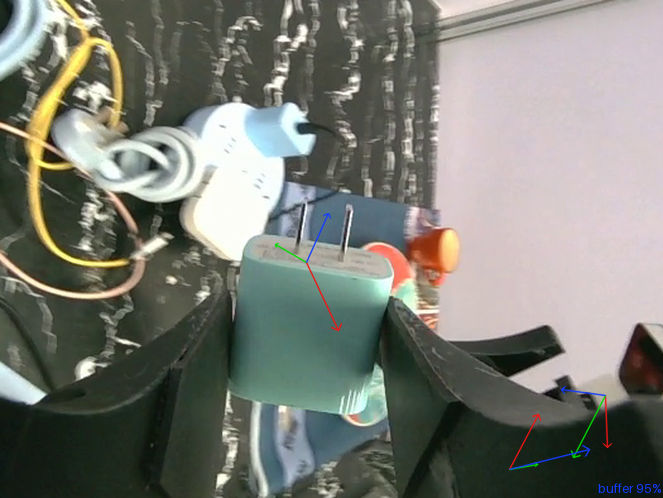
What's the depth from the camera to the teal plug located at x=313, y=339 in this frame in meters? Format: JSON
{"result_m": 0.134}

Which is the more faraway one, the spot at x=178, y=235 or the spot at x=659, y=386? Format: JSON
{"result": "spot at x=178, y=235"}

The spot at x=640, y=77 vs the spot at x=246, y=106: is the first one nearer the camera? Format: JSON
{"result": false}

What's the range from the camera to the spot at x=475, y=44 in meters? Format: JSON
{"result_m": 0.828}

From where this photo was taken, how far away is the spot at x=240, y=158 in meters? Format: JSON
{"result_m": 0.404}

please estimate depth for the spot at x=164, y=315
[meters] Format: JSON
{"result_m": 0.383}

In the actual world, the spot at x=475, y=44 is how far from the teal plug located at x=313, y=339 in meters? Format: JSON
{"result_m": 0.823}

